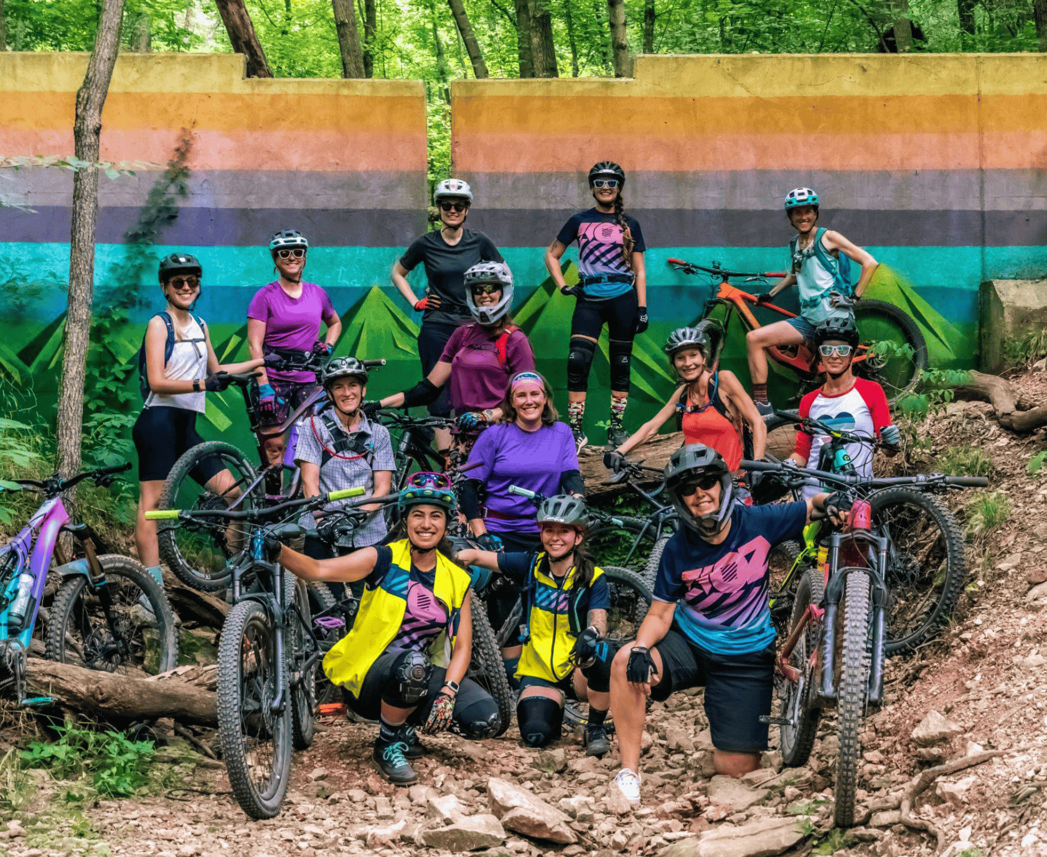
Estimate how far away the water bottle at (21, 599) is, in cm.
546.1
